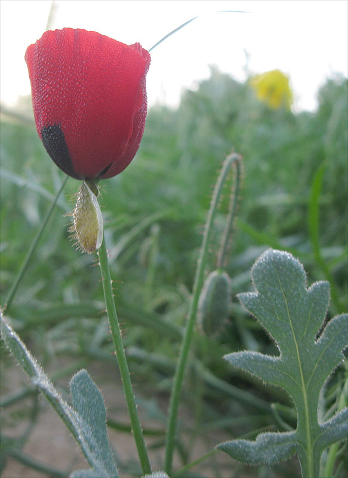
Edge to edge, how wide is the yellow flower in background @ column 273, row 89?
4.0 cm.
Nearer to camera: the yellow flower in background @ column 273, row 89, or the green flower stem @ column 193, row 313?
The green flower stem.
I'd like to know the width of the green flower stem @ column 193, row 313.
0.2 cm.
